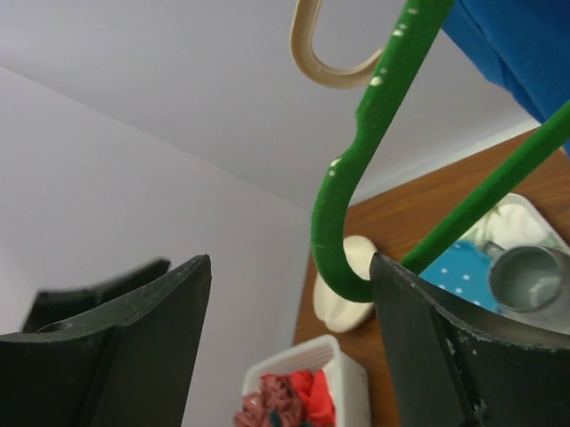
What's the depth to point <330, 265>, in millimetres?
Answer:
I'd estimate 136 mm.
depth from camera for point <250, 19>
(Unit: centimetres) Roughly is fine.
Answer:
Estimated at 54 cm.
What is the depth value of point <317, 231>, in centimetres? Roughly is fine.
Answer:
Approximately 13 cm.
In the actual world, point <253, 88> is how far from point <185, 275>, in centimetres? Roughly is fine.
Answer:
Roughly 61 cm in a straight line.
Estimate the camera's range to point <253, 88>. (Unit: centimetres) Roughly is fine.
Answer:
Point <253, 88> sits about 67 cm away.
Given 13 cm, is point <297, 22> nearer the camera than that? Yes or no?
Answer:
No.
